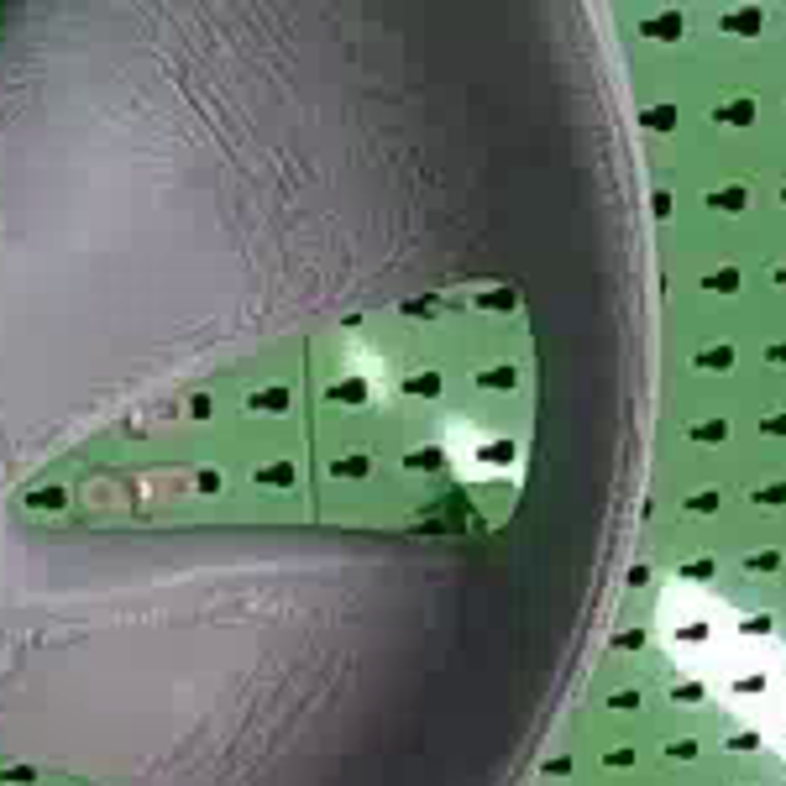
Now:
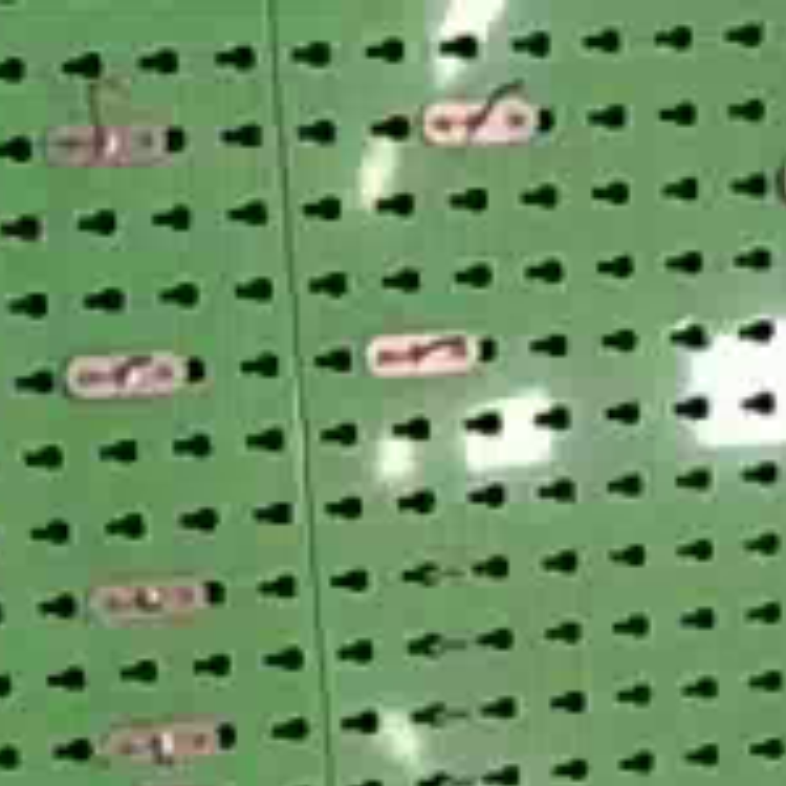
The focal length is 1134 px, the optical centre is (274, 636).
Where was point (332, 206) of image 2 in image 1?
out of view
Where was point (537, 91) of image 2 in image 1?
out of view
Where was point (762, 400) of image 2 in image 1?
out of view
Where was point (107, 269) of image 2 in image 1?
out of view
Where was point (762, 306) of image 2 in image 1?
out of view
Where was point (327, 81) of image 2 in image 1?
out of view
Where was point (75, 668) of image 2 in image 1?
out of view
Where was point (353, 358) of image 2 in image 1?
out of view
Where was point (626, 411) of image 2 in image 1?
out of view
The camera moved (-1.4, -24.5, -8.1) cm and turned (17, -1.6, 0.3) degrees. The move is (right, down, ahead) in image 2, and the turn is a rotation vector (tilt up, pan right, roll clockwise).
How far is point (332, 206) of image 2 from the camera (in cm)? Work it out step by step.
Match in image 1: out of view, so can't triangulate
Depth by eye: about 76.6 cm
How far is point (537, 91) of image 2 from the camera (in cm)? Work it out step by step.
Match in image 1: out of view, so can't triangulate
Depth by eye: about 75.5 cm
